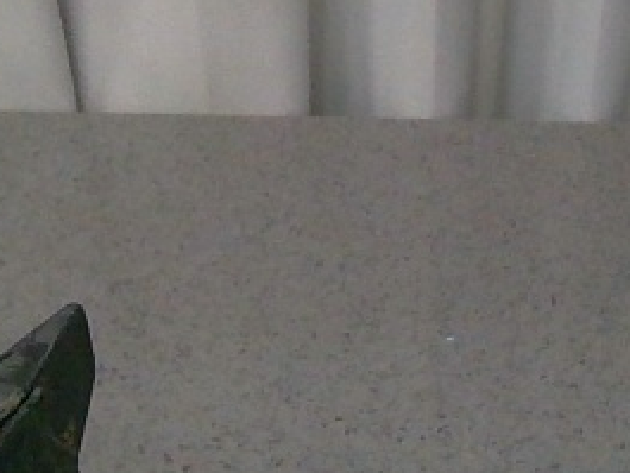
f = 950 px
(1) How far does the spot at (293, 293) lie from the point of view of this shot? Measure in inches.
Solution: 21.4 in.
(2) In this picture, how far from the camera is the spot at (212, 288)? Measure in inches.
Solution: 21.6 in.
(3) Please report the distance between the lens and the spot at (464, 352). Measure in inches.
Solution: 19.7 in.
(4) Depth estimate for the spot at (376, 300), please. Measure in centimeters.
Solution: 53.5 cm.
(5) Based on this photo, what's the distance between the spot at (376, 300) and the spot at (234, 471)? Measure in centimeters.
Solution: 13.1 cm.
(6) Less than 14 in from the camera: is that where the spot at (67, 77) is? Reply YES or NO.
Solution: NO.
